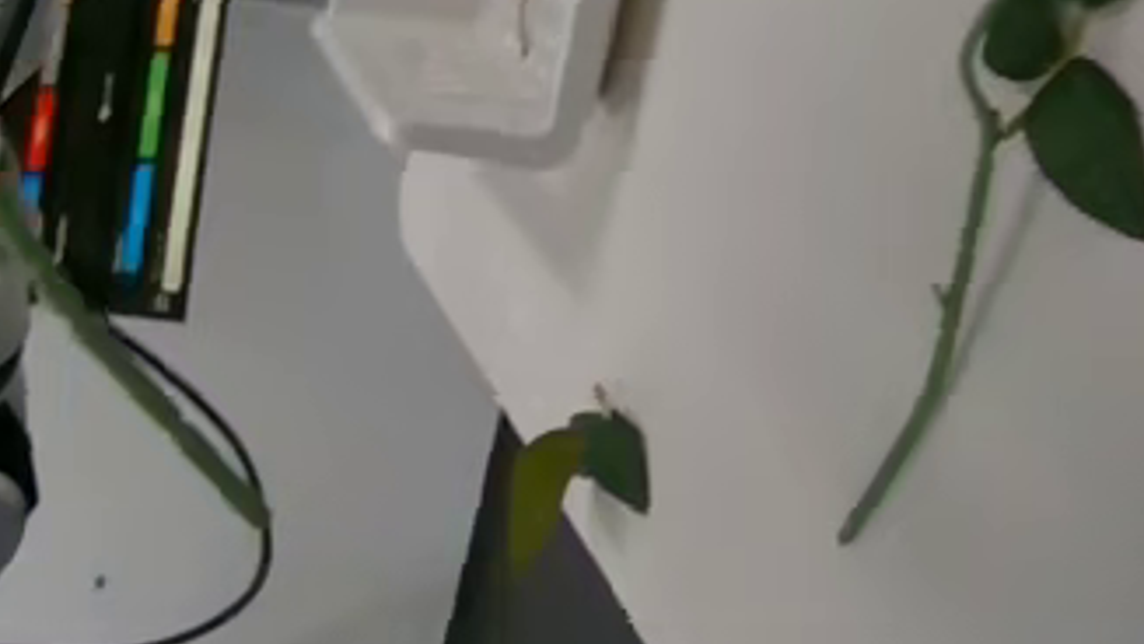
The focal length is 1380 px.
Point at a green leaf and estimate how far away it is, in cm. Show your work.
Location: (1079, 127)
Opposite edges: (1063, 196), (1140, 119)
Size in pixels = √((1140 - 1063)² + (196 - 119)²) = 109 px
Physical size ≈ 2.9 cm
Distance from the camera = focal length · physical size / size in pixels = 1380 · 2.9 / 109 = 36.7 cm
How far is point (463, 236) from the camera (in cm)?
95.9
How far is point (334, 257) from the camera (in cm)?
266.6
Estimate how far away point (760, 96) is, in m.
0.58
